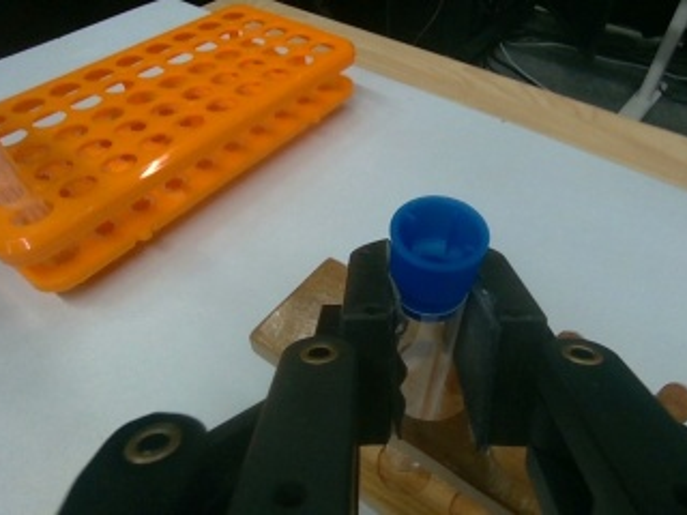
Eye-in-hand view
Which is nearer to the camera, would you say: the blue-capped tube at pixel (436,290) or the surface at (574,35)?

blue-capped tube at pixel (436,290)

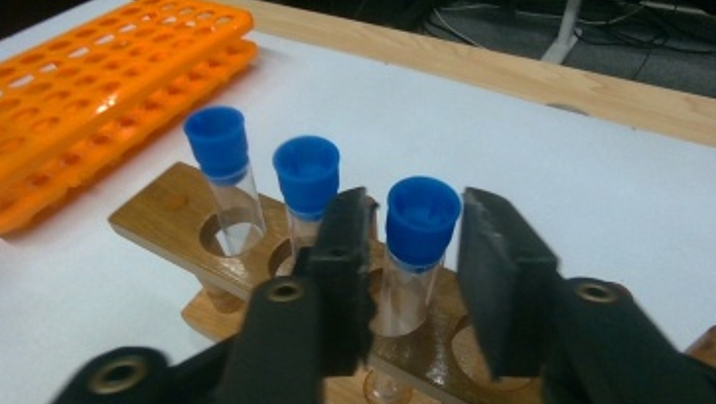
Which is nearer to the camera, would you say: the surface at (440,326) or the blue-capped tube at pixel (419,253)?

blue-capped tube at pixel (419,253)

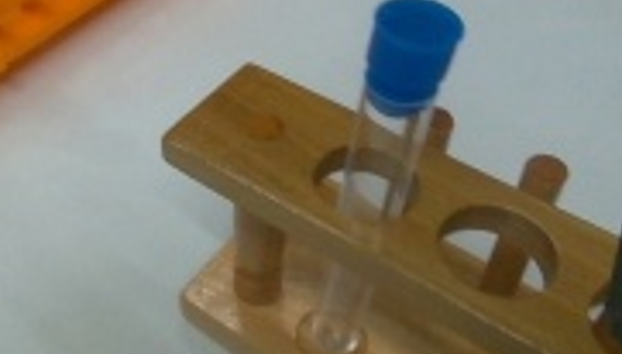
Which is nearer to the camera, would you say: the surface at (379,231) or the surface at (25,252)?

surface at (379,231)

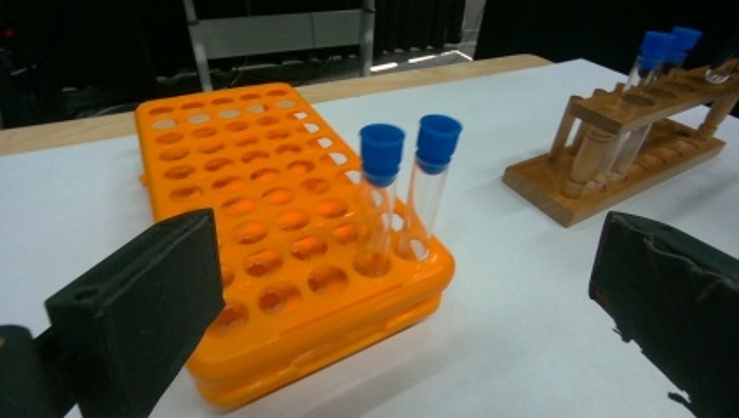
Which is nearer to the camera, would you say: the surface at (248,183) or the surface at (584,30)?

surface at (248,183)

